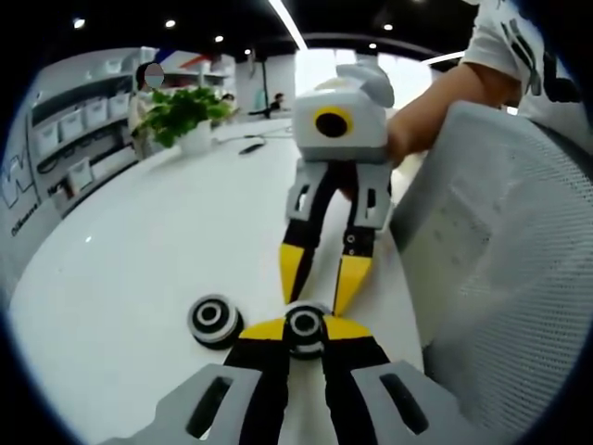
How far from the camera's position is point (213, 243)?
22.1cm

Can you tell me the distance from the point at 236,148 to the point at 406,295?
69.0cm

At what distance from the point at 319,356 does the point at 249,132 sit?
1077mm

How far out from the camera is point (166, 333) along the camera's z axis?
122 mm

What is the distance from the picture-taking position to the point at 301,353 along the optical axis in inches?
4.20

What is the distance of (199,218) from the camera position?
0.882 feet

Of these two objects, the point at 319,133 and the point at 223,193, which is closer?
the point at 319,133

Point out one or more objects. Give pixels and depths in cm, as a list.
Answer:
- potted plant [180, 111]: 50.9 cm

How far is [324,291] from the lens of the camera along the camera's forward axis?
6.39 inches

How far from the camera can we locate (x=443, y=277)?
6.17 inches

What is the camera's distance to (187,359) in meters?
0.107

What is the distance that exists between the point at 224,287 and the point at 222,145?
0.757 m

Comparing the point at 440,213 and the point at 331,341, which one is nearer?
the point at 331,341

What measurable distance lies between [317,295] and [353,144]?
4.96 inches

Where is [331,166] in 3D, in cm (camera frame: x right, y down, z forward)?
(2.7, -5.5, 17.2)

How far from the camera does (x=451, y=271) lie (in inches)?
5.88

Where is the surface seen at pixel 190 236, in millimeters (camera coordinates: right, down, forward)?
(-148, 13, 232)

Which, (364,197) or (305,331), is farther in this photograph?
(364,197)
